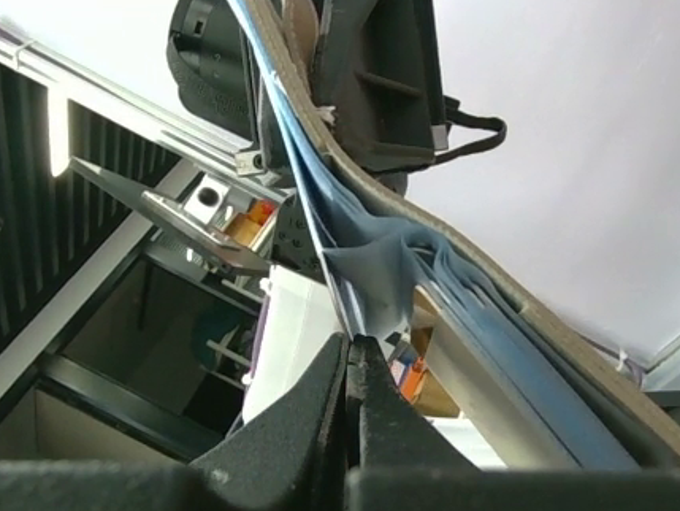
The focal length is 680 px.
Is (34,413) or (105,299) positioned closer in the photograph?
(34,413)

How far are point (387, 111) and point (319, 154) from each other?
8.5 centimetres

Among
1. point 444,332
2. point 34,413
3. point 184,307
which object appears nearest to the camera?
point 444,332

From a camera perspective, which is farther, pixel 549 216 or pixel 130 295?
pixel 130 295

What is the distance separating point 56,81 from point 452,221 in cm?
50.7

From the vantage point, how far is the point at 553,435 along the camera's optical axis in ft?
0.386

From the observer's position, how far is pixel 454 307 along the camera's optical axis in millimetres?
132

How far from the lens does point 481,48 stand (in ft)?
2.047

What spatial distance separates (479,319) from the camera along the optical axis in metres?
0.129

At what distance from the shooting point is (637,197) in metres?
0.666

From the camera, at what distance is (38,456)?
14.620ft

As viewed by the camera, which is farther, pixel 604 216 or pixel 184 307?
pixel 184 307

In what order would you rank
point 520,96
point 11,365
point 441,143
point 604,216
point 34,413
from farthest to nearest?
point 34,413
point 11,365
point 604,216
point 520,96
point 441,143

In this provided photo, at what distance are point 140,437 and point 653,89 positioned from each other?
13.613ft

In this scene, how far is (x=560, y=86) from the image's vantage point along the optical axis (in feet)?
2.028

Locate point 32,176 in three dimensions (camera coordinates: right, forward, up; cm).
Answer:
(-158.8, 363.5, 40.7)

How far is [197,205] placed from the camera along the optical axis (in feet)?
2.796

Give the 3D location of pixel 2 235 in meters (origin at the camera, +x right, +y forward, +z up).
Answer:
(-1.724, 3.597, 0.101)

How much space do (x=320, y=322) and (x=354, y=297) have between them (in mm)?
266

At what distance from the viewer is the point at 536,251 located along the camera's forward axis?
2.501ft

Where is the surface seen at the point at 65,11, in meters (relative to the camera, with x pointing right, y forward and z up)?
(-0.306, 0.784, 0.273)

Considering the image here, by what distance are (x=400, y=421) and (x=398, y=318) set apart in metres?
0.055

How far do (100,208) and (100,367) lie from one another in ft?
3.331
